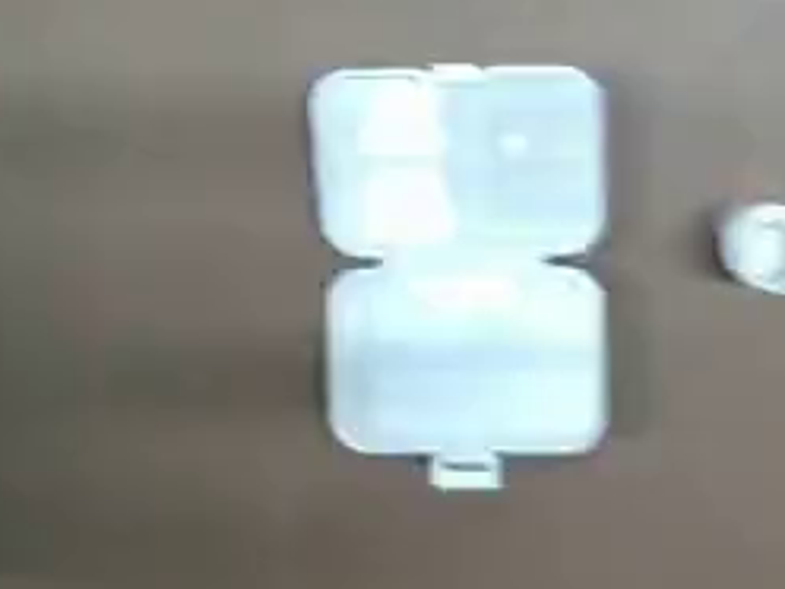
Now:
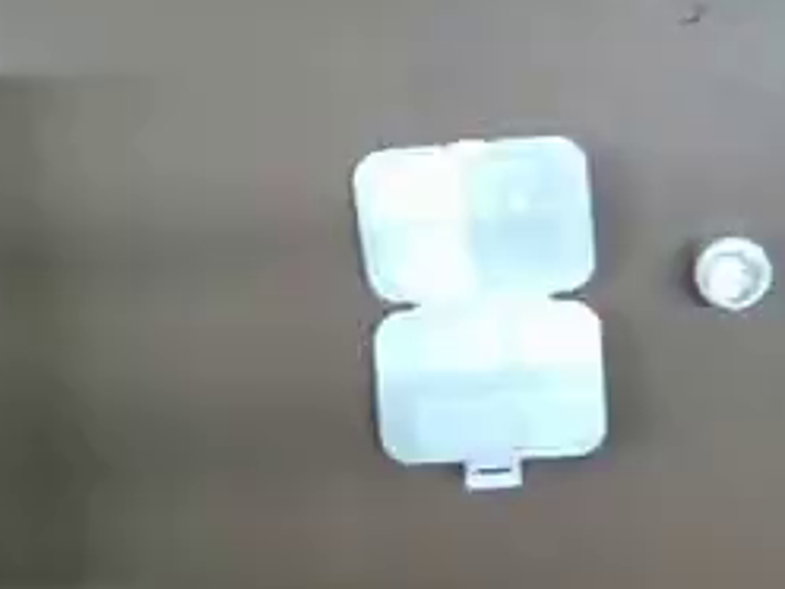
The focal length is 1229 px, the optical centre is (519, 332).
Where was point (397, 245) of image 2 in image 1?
[358, 187]
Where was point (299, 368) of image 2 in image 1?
[233, 327]
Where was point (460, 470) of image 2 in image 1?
[424, 462]
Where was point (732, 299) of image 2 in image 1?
[767, 278]
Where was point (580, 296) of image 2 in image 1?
[580, 261]
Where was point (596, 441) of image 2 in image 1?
[592, 437]
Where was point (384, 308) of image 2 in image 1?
[338, 263]
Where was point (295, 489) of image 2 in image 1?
[223, 469]
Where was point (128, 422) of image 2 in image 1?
[23, 379]
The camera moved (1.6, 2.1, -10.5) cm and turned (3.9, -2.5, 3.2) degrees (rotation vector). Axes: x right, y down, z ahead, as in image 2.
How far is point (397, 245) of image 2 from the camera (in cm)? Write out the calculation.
In image 1: (358, 187)
Lens distortion: small
Corrected for the turn = (358, 187) rotated by (-3.9, 2.5, -3.2) degrees = (408, 279)
Disparity in y = 279 - 245 = 34 px
Pixels from centre = 279 - 332 = -53 px
Depth = (focal length * move down - pixels from centre * move ahead) / disparity = (1229 * 2.1 - (-53) * (-10.5)) / 34 = (2580.9 - 556.5) / 34 = 2024.4 / 34 = 59.5 cm
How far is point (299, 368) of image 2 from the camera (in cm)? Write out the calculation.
In image 1: (233, 327)
Lens distortion: small
Corrected for the turn = (233, 327) rotated by (-3.9, 2.5, -3.2) degrees = (291, 425)
Disparity in y = 425 - 368 = 57 px
Pixels from centre = 425 - 332 = 93 px
Depth = (focal length * move down - pixels from centre * move ahead) / disparity = (1229 * 2.1 - 93 * (-10.5)) / 57 = (2580.9 - (-976.5)) / 57 = 3557.4 / 57 = 62.4 cm
